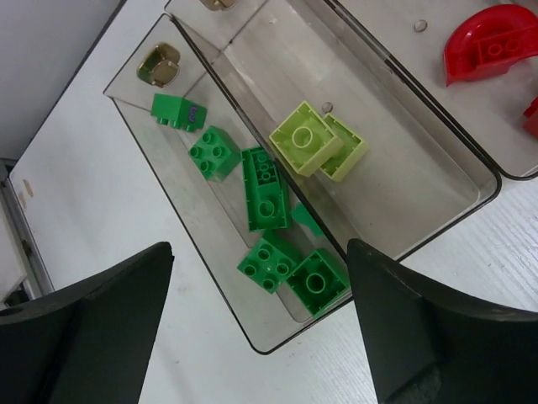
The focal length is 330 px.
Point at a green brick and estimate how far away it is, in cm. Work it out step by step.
Pixel: (215, 155)
Edge pixels: (200, 139), (231, 170)
Size in the image = sqrt((231 - 200)**2 + (170 - 139)**2) = 44 px
Physical size ~ 3.4 cm
Distance = focal length * physical size / size in the image = 330 * 3.4 / 44 = 25.5 cm
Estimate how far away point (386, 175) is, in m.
0.22
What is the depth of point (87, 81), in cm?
37.0
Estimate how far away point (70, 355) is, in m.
0.07
